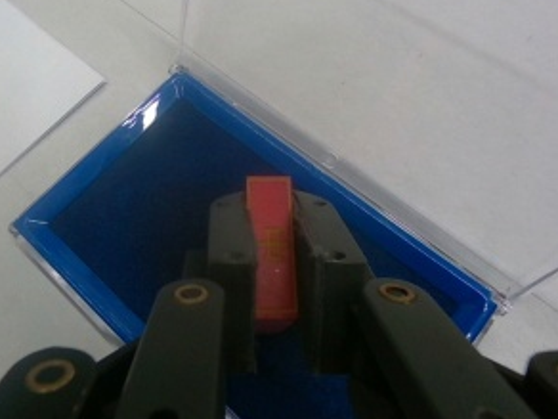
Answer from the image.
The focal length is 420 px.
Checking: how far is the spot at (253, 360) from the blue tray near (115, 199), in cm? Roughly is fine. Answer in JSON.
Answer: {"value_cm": 8}
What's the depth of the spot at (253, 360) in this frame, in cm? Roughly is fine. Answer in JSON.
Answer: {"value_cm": 8}
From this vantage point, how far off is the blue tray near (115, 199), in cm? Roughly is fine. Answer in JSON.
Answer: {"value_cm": 14}
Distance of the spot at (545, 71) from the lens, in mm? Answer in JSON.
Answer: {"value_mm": 180}
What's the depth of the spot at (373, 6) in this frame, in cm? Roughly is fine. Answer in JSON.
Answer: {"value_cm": 19}
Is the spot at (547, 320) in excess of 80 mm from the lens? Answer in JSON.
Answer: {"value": true}
